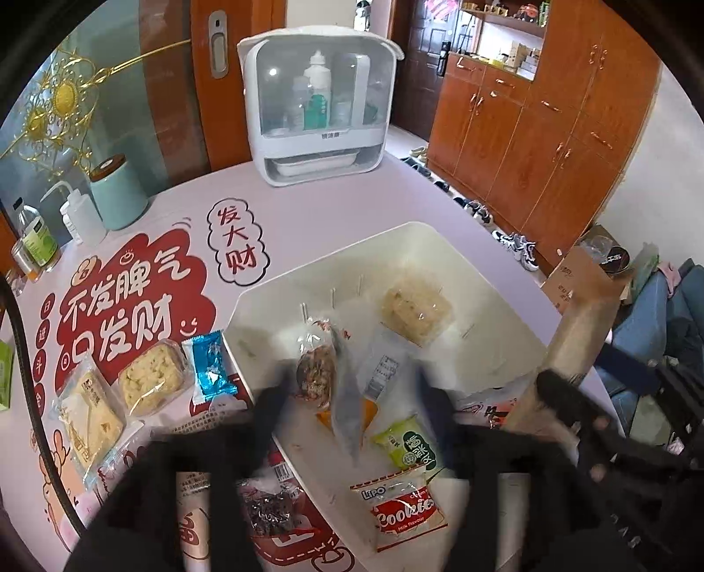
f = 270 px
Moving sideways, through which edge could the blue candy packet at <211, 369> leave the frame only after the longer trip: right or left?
right

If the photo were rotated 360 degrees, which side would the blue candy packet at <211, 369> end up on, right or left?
left

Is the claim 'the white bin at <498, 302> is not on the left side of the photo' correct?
yes

